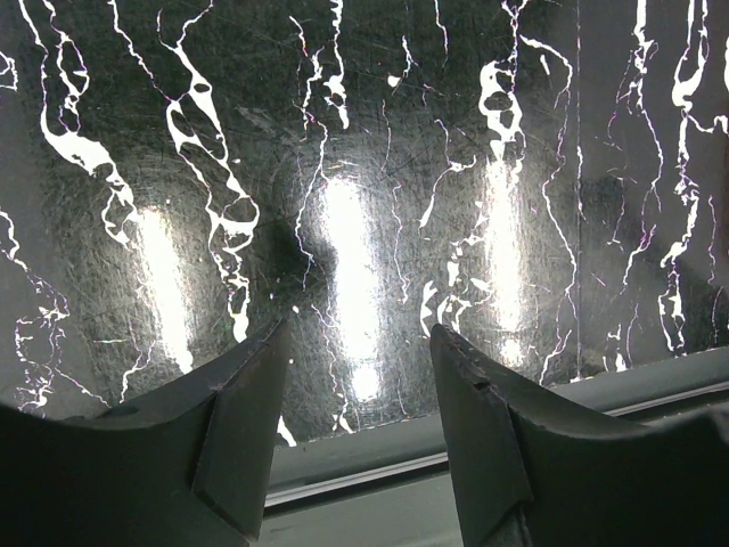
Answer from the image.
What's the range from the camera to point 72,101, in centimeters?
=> 20.4 centimeters
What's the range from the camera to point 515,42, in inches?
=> 9.7 inches
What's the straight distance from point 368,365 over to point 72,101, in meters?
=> 0.200 meters
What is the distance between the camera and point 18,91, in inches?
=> 7.8 inches
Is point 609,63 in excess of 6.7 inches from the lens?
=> yep
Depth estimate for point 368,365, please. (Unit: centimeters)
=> 26.1 centimeters
